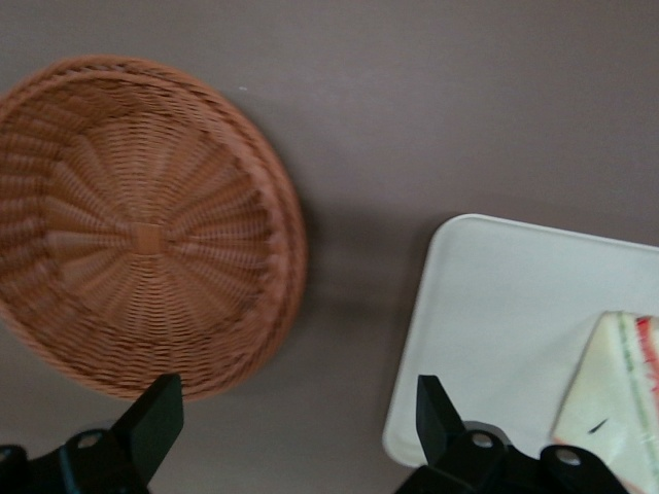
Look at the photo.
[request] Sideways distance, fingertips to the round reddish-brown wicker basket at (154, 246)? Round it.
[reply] left by 6 inches
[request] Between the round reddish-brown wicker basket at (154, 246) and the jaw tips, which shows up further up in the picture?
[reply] the round reddish-brown wicker basket at (154, 246)
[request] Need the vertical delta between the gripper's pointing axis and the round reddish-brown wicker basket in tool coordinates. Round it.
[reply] up by 1 inch
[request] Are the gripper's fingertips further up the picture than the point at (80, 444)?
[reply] yes
